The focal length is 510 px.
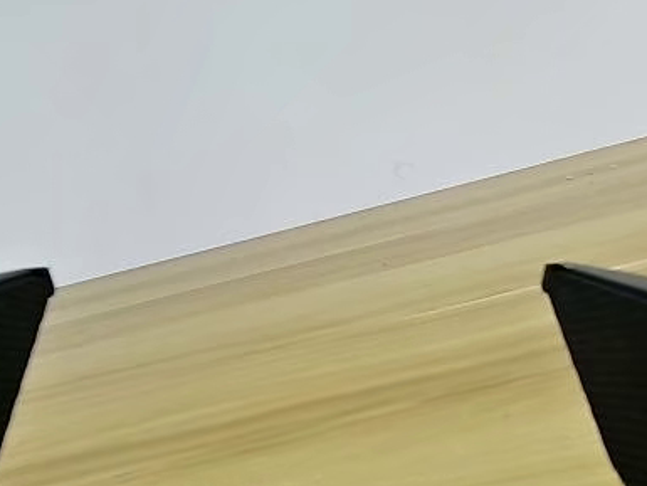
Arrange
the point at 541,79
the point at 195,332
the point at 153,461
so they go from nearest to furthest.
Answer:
the point at 153,461
the point at 195,332
the point at 541,79

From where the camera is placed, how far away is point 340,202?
1.878 feet

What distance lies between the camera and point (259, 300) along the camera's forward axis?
1.471 feet

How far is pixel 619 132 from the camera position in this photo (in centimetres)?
59.8

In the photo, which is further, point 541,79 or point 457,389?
point 541,79

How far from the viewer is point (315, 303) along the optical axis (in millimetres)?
423

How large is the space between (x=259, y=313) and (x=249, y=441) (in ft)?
0.534

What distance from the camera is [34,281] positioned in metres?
0.079

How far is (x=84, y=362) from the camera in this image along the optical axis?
39.6 centimetres

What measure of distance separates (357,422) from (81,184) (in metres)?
0.403

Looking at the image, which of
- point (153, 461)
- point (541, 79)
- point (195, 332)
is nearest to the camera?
point (153, 461)

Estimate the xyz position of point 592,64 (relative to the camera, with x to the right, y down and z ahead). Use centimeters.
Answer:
(27.3, -18.3, 56.9)

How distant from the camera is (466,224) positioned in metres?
0.522

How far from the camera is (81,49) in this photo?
483 millimetres

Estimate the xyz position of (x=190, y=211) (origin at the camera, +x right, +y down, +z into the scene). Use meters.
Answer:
(-0.146, -0.035, 0.546)

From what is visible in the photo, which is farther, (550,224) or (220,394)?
(550,224)

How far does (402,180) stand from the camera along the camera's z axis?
57.6cm

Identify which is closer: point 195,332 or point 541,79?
point 195,332

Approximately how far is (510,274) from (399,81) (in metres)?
0.244

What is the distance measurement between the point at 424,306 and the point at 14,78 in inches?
17.61

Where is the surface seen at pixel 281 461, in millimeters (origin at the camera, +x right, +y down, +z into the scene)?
(-21, 110, 252)

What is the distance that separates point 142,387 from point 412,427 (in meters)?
0.189

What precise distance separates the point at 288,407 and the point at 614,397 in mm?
234
